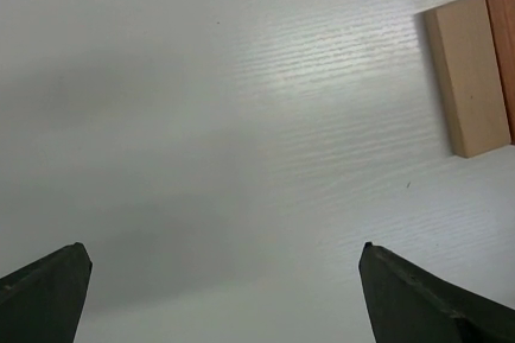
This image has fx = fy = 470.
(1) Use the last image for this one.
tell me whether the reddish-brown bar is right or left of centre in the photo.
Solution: right
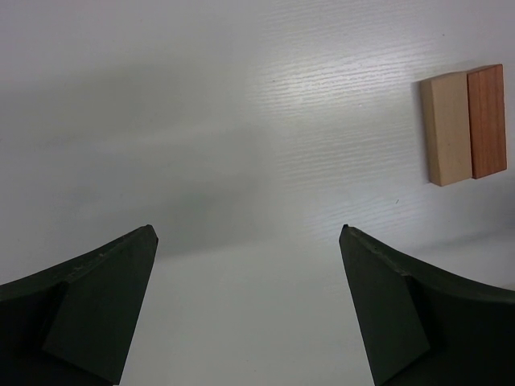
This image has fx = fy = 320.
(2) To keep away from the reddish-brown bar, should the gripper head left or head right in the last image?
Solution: left
